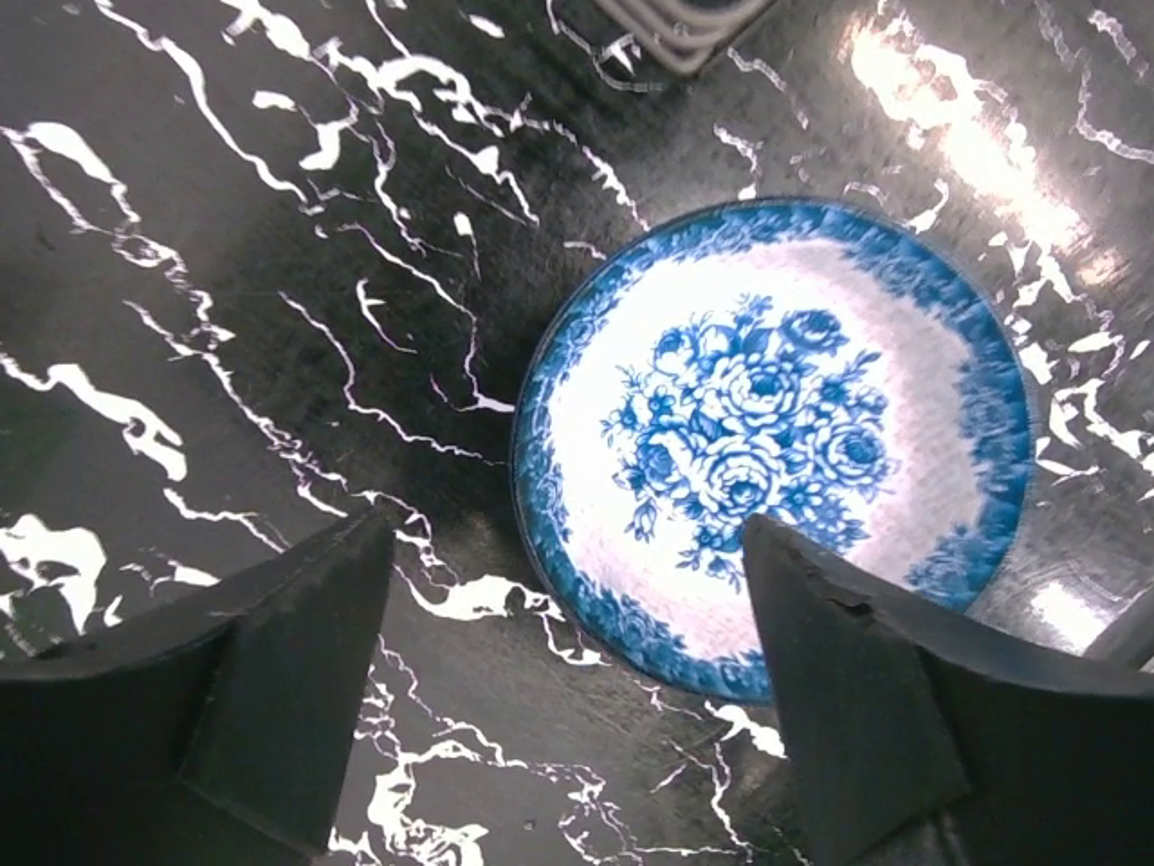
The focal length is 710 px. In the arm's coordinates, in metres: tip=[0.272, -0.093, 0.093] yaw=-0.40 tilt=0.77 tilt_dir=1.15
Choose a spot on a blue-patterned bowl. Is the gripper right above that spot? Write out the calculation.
Blue-patterned bowl: pixel (779, 359)
Spot straight below the gripper: (569, 502)
Error right in the image ≈ 0.057 m
Error up in the image ≈ 0.037 m
Image right, in the arm's axes = (cos(yaw), sin(yaw)) = (cos(-0.40), sin(-0.40)) = (0.921, -0.389)
Image up, in the arm's axes = (-sin(yaw), cos(yaw)) = (0.389, 0.921)
Move = error right · image right + error up · image up = 0.057 · (0.921, -0.389) + 0.037 · (0.389, 0.921) = (0.067, 0.012) m
Goal = tip + move = (0.272, -0.093) + (0.067, 0.012) = (0.339, -0.081) m
Length of the move = √(0.067² + 0.012²) = 0.068 m
Lined up (within 0.02 m)? 0.068 ≥ 0.02, so no
